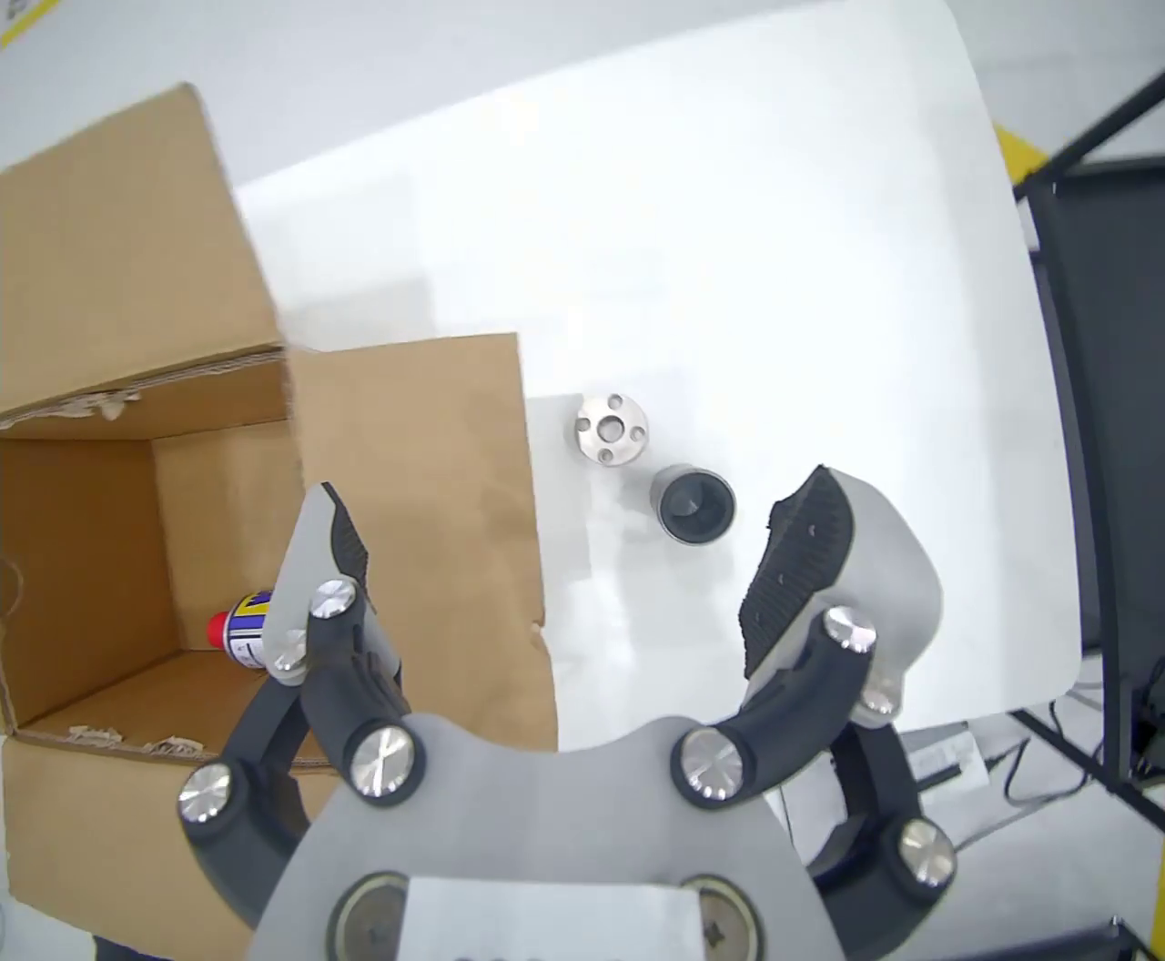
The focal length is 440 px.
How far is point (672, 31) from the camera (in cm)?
33.3
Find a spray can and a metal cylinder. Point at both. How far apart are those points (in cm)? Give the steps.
Spray can: at (237, 632), depth ≈ 34.3 cm
Metal cylinder: at (693, 501), depth ≈ 30.1 cm
Offset in the image plane ≈ 37.0 cm
Depth offset = 34.3 − 30.1 = 4.2 cm
Straight-line distance = √(offset in the image plane² + depth offset²) = √(37.0² + 4.2²) = 37.2 cm
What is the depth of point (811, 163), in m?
0.32
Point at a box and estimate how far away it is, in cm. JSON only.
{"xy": [192, 439], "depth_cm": 41.7}
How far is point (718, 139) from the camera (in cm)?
33.3
